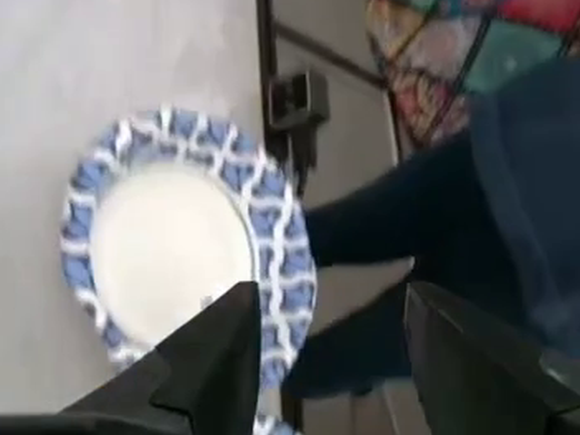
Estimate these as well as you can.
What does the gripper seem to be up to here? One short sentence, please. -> It seems to be reaching for a round dish on a table.
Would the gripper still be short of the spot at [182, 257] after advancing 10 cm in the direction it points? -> yes
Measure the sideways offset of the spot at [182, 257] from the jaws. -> 7.7 cm to the left
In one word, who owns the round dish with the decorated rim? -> Unknown
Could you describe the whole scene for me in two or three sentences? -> A dark two-fingered gripper hovers over a pale tabletop that holds a round white dish with a blue and white patterned rim. Beside the table there is dark blue clothing that looks like someone's legs, and a colorful patchwork-like surface shows in the upper right corner. The picture is fairly blurry.
